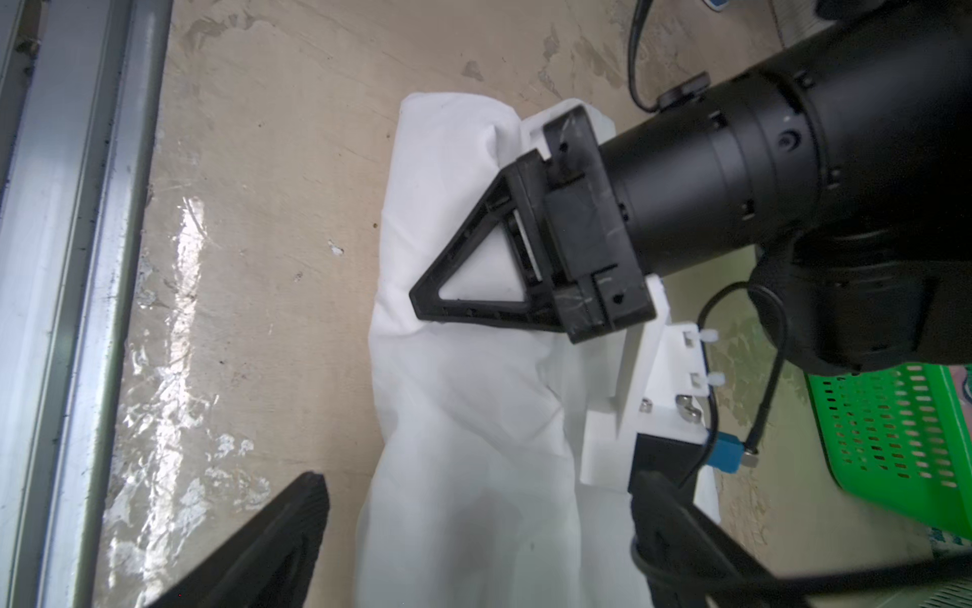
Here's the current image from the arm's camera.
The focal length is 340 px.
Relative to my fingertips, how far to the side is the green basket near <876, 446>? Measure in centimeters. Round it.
right 34
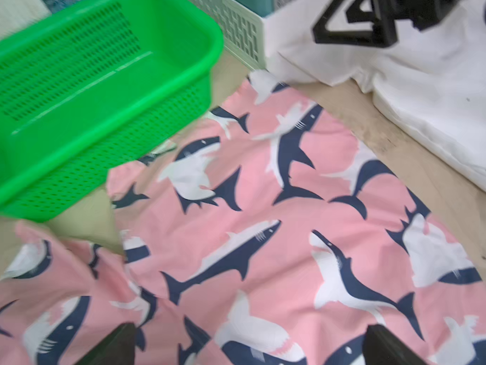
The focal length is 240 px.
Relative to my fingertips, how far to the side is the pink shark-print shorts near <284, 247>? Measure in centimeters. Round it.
right 3
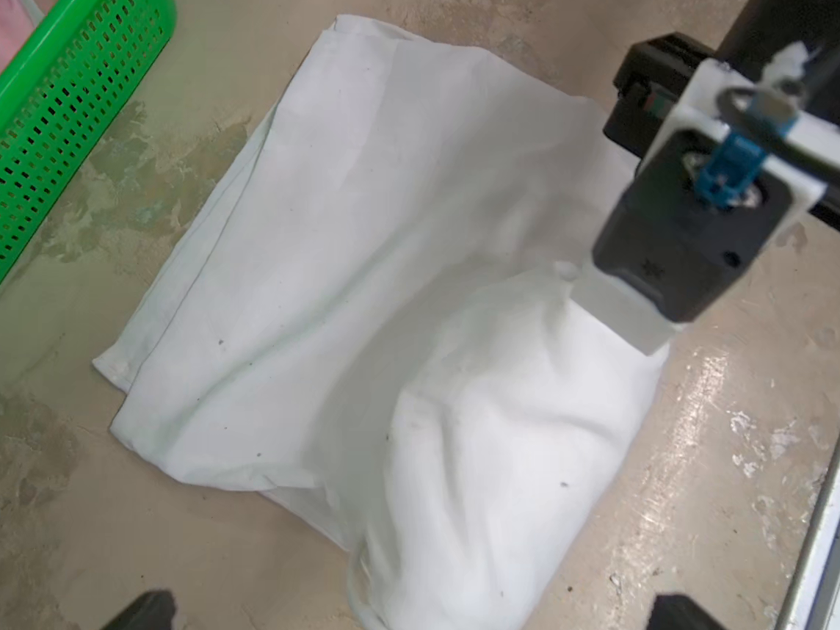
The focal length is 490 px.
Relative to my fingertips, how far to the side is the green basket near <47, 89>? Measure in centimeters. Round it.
left 22
